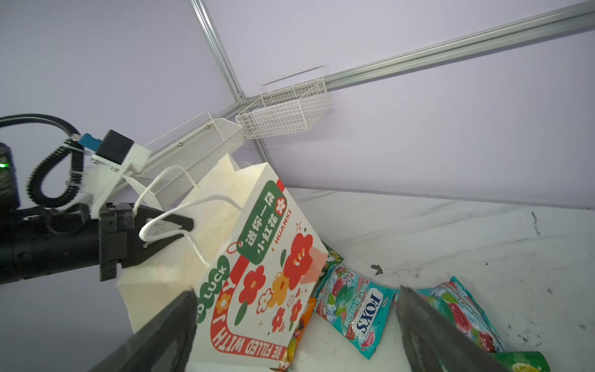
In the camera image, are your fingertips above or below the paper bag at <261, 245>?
below
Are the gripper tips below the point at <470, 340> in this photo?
no
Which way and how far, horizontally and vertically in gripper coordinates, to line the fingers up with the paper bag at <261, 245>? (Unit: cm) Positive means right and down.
[-4.0, 10.9]
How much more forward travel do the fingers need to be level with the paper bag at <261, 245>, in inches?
5.8
